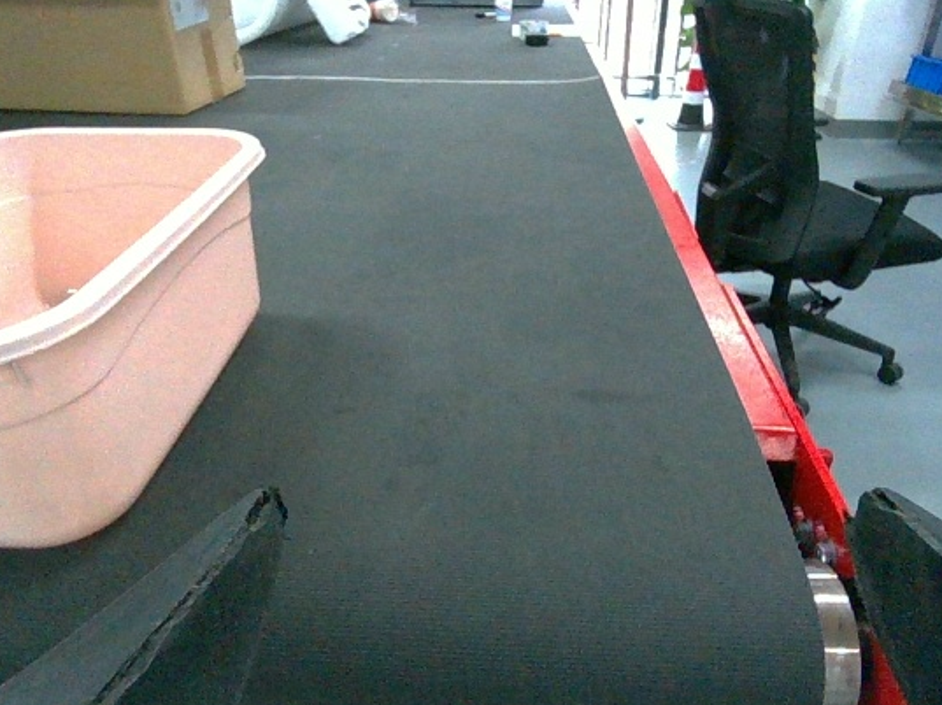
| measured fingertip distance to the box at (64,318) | 27.4 centimetres |
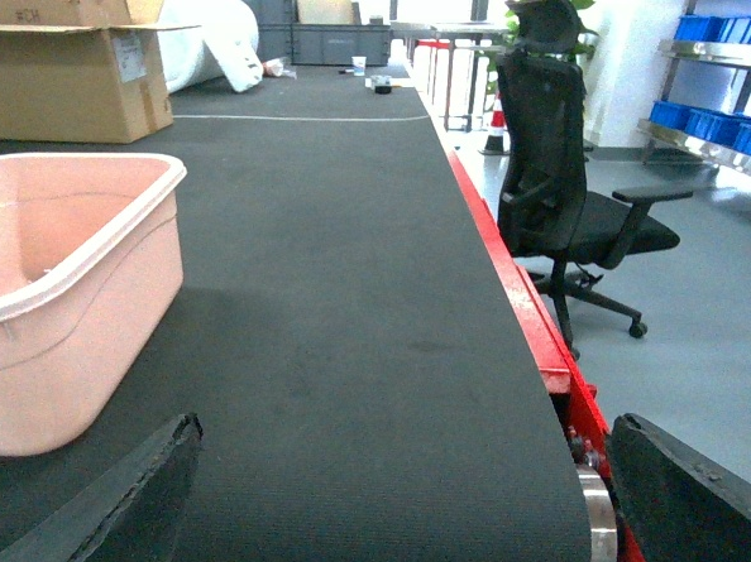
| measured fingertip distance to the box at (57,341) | 30.7 centimetres |
